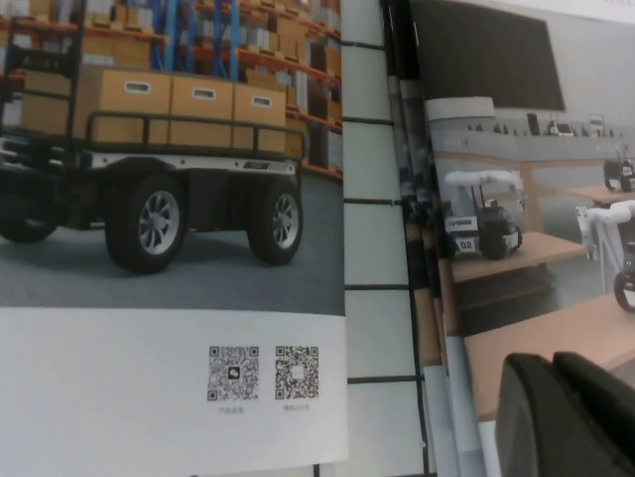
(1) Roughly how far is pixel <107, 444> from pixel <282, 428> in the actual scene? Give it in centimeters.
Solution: About 6.5 cm, straight-line.
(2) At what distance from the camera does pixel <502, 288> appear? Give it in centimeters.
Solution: Estimated at 27.4 cm.
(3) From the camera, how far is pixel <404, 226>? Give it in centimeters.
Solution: 28.6 cm from the camera.
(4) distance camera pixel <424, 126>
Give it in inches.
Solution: That's 11.3 in.
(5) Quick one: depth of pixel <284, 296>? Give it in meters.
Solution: Looks like 0.247 m.
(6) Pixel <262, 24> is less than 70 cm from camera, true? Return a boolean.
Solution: true
